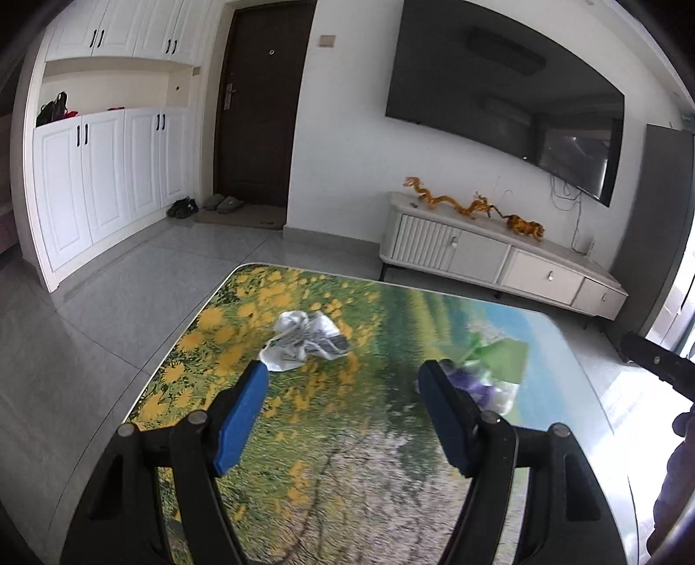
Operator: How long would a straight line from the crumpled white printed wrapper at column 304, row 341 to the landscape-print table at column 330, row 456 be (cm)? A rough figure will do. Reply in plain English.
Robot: Around 10 cm, point to point.
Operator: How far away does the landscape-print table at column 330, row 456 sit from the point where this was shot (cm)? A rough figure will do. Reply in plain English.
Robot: It's roughly 19 cm from the lens.
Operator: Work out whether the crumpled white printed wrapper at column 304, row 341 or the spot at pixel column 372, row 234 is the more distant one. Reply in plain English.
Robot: The spot at pixel column 372, row 234 sits farther back.
